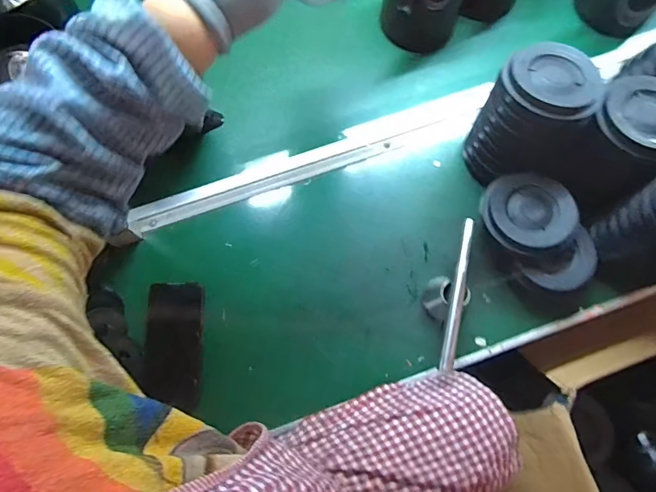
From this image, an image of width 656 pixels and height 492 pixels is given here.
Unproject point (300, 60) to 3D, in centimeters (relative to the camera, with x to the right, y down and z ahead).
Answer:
(-4.4, -29.7, 68.6)

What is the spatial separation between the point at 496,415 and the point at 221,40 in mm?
493

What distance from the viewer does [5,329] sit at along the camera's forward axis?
22.6 cm

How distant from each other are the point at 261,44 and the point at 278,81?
0.199 feet

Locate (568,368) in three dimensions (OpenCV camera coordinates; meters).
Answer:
(0.357, 0.181, 0.658)

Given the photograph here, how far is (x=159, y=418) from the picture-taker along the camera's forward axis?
0.960 ft

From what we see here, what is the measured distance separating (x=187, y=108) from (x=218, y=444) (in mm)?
267

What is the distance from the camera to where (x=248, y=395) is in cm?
57.0

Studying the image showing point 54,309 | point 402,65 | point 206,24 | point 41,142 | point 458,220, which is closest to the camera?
point 54,309

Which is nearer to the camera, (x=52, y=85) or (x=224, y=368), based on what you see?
(x=52, y=85)

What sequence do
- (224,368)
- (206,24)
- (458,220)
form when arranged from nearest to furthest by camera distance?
(206,24), (224,368), (458,220)

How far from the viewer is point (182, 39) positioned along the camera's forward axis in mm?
302

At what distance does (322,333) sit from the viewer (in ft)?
1.965

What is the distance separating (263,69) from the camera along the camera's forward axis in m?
0.682

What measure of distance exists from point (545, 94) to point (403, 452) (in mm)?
464

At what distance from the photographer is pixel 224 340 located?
0.592 m

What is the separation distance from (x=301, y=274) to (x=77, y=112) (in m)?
0.386

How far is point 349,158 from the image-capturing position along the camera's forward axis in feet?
2.258

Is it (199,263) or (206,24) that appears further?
(199,263)

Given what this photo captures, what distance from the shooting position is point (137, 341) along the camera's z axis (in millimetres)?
586

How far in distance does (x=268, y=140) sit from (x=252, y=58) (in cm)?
12.9

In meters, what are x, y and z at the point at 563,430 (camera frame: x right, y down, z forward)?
(0.327, 0.256, 0.616)
